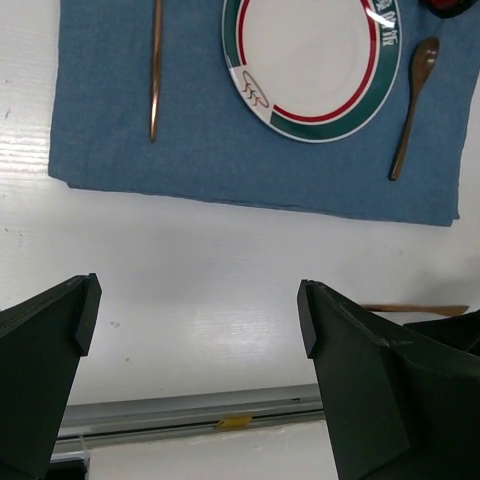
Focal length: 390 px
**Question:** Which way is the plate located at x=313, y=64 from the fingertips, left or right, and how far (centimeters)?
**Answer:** 10.7 cm right

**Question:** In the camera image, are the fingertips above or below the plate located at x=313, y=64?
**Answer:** below

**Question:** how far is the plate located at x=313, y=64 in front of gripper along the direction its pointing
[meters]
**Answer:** approx. 0.315 m

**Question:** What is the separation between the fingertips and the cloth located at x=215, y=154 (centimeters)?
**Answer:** approx. 25.3 cm

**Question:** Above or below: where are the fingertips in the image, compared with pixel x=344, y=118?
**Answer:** below

